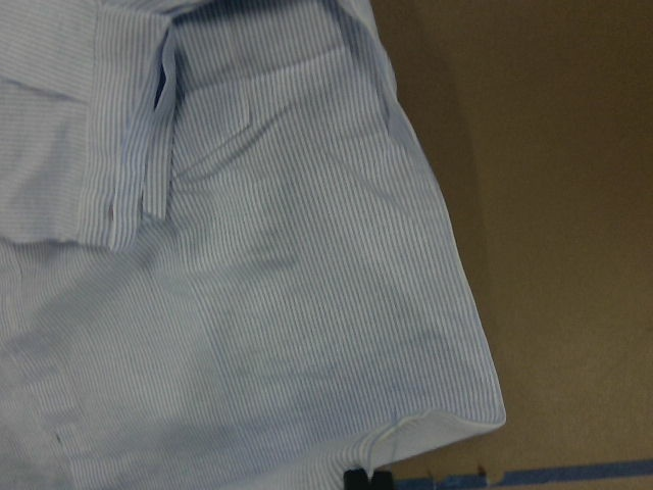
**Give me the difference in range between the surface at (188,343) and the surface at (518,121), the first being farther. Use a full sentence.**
Compared with the surface at (518,121), the surface at (188,343) is farther from the lens by 49 millimetres.

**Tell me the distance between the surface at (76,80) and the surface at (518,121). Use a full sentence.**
Measured point to point, the surface at (76,80) and the surface at (518,121) are 221 millimetres apart.

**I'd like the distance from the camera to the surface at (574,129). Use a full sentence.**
The surface at (574,129) has a depth from the camera of 215 millimetres.

